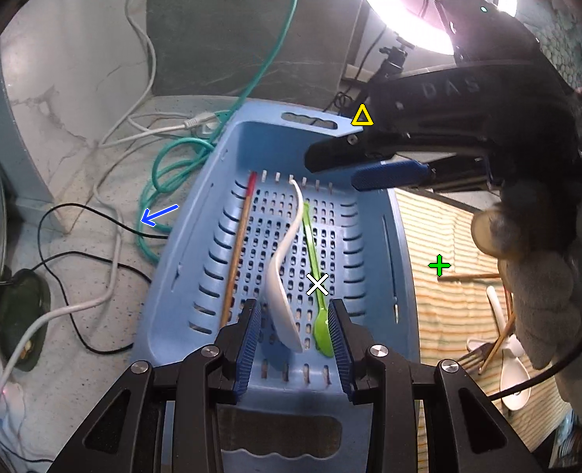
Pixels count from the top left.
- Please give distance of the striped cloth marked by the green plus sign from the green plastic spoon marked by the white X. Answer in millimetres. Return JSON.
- {"answer_mm": 147}
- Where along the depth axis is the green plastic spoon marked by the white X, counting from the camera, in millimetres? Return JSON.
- {"answer_mm": 230}
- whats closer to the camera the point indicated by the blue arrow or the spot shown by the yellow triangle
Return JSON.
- {"answer": "point indicated by the blue arrow"}
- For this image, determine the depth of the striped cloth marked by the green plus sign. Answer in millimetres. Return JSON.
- {"answer_mm": 239}
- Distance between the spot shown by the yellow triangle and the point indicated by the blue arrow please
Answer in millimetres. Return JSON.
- {"answer_mm": 353}
